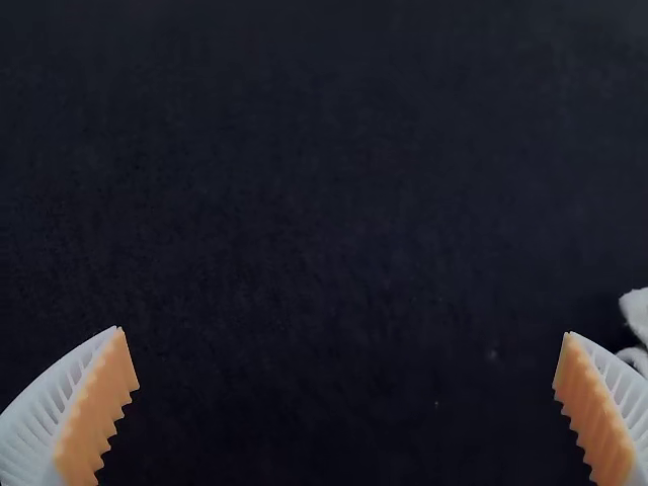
Q: Depth-wise, which is further back, the point at <631, 22> or the point at <51, 97>?
A: the point at <631, 22>
Q: Tell me the distance from the camera to the point at <504, 53>. Round it.
A: approximately 0.36 metres
Q: Give me the depth of the point at <582, 189>. Round it.
A: approximately 0.31 metres
